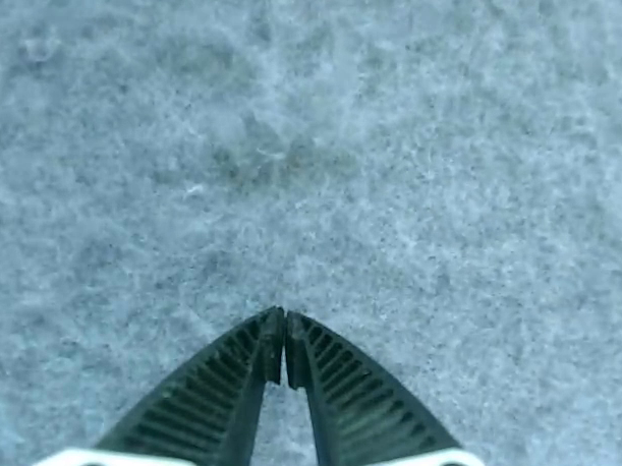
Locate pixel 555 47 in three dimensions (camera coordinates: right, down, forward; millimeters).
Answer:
(80, -61, 150)

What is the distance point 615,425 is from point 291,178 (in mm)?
120

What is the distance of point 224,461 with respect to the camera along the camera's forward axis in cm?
7.9

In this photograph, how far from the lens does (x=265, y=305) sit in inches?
5.38

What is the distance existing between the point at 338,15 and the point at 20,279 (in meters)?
0.128

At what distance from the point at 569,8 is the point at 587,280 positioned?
0.296ft

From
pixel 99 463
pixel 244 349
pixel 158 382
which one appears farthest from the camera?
pixel 158 382

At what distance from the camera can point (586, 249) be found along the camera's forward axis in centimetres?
14.0

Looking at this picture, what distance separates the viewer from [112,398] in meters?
0.132

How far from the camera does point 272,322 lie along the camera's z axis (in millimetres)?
117

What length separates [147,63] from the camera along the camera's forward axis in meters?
0.148

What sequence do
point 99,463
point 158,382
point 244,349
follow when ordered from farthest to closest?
point 158,382
point 244,349
point 99,463

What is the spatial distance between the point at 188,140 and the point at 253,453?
0.310 ft

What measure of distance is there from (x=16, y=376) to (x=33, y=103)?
83mm

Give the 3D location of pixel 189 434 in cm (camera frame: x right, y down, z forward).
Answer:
(-2.2, 3.6, 8.3)

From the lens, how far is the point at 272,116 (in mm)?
145

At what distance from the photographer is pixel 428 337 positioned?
135mm

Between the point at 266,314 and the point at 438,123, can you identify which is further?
the point at 438,123

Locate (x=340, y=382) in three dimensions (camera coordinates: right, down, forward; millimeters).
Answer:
(6, 32, 97)

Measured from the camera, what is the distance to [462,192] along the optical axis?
0.142m

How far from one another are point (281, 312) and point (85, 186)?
7.1cm

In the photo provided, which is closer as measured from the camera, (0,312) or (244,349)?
(244,349)
